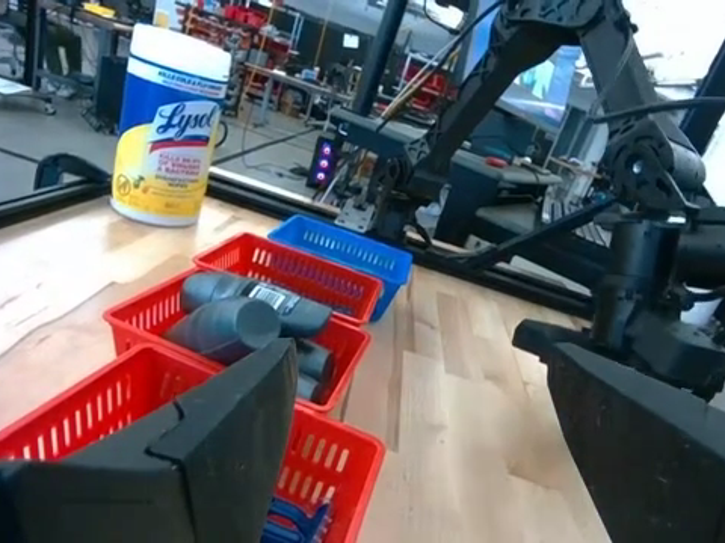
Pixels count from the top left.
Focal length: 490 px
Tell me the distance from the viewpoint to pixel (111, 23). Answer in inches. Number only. 133.1
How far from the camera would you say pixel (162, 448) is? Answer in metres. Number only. 0.061
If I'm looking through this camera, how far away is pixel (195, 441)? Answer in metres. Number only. 0.063
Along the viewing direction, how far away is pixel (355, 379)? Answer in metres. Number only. 0.432
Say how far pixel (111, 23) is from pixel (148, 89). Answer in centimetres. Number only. 353.6
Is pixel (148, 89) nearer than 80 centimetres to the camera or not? Yes
